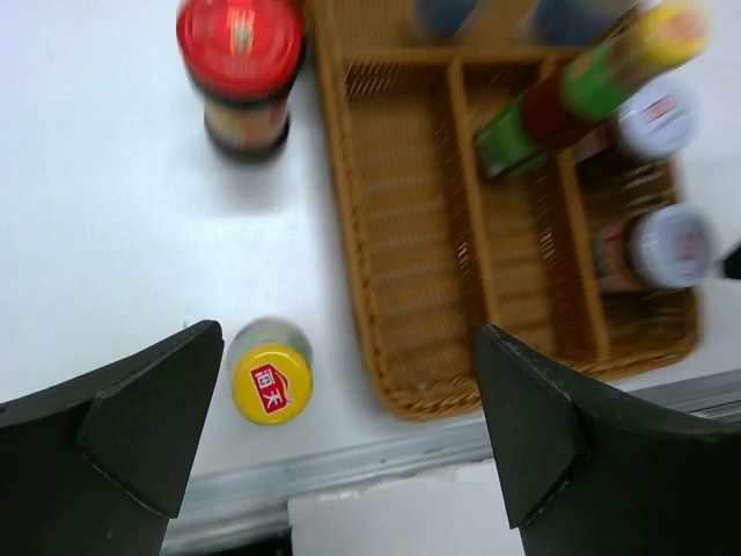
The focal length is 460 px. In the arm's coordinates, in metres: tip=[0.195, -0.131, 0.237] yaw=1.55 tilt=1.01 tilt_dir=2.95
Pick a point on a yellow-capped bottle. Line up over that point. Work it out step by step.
Yellow-capped bottle: at (269, 356)
Where the gripper would land: (287, 330)
Error right in the picture ≈ -0.023 m
Error up in the picture ≈ -0.009 m
Picture right, in the arm's axes = (cos(yaw), sin(yaw)) = (cos(1.55), sin(1.55)) = (0.021, 1.000)
Picture up, in the arm's axes = (-sin(yaw), cos(yaw)) = (-1.000, 0.021)
Move = error right * picture right + error up * picture up = -0.023 * (0.021, 1.000) + (-0.009) * (-1.000, 0.021) = (0.009, -0.023) m
New position = tip + move = (0.195, -0.131) + (0.009, -0.023) = (0.204, -0.154) m
Distance to move = sqrt(0.009^2 + (-0.023)^2) = 0.025 m
Lined up already (within 0.02 m)? 0.025 >= 0.02, so no
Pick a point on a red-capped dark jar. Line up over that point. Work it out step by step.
Red-capped dark jar: at (240, 45)
Where the gripper would land: (287, 330)
Error right in the picture ≈ -0.039 m
Error up in the picture ≈ 0.152 m
Picture right, in the arm's axes = (cos(yaw), sin(yaw)) = (cos(1.55), sin(1.55)) = (0.021, 1.000)
Picture up, in the arm's axes = (-sin(yaw), cos(yaw)) = (-1.000, 0.021)
Move = error right * picture right + error up * picture up = -0.039 * (0.021, 1.000) + 0.152 * (-1.000, 0.021) = (-0.153, -0.036) m
New position = tip + move = (0.195, -0.131) + (-0.153, -0.036) = (0.042, -0.167) m
Distance to move = sqrt((-0.153)^2 + (-0.036)^2) = 0.157 m
Lined up already (within 0.02 m)? 0.157 >= 0.02, so no
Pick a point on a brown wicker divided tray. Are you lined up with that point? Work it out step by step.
Brown wicker divided tray: at (452, 251)
Where the gripper would land: (287, 330)
Error right in the picture ≈ 0.141 m
Error up in the picture ≈ 0.068 m
Picture right, in the arm's axes = (cos(yaw), sin(yaw)) = (cos(1.55), sin(1.55)) = (0.021, 1.000)
Picture up, in the arm's axes = (-sin(yaw), cos(yaw)) = (-1.000, 0.021)
Move = error right * picture right + error up * picture up = 0.141 * (0.021, 1.000) + 0.068 * (-1.000, 0.021) = (-0.065, 0.142) m
New position = tip + move = (0.195, -0.131) + (-0.065, 0.142) = (0.130, 0.011) m
Distance to move = sqrt((-0.065)^2 + 0.142^2) = 0.156 m
Lined up (within 0.02 m)? 0.156 >= 0.02, so no
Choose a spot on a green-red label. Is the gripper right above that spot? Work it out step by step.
Green-red label: at (593, 93)
Where the gripper would land: (287, 330)
Error right in the picture ≈ 0.164 m
Error up in the picture ≈ 0.139 m
Picture right, in the arm's axes = (cos(yaw), sin(yaw)) = (cos(1.55), sin(1.55)) = (0.021, 1.000)
Picture up, in the arm's axes = (-sin(yaw), cos(yaw)) = (-1.000, 0.021)
Move = error right * picture right + error up * picture up = 0.164 * (0.021, 1.000) + 0.139 * (-1.000, 0.021) = (-0.136, 0.167) m
New position = tip + move = (0.195, -0.131) + (-0.136, 0.167) = (0.059, 0.036) m
Distance to move = sqrt((-0.136)^2 + 0.167^2) = 0.215 m
Lined up (within 0.02 m)? 0.215 >= 0.02, so no
